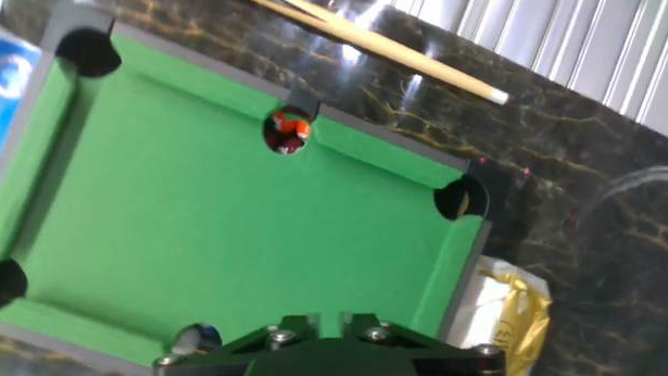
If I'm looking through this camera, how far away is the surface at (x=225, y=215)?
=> 367 millimetres
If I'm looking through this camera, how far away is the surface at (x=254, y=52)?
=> 419 millimetres
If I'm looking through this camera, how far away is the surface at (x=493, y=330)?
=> 394 millimetres
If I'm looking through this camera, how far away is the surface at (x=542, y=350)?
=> 457 millimetres
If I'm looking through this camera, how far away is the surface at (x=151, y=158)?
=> 360 millimetres
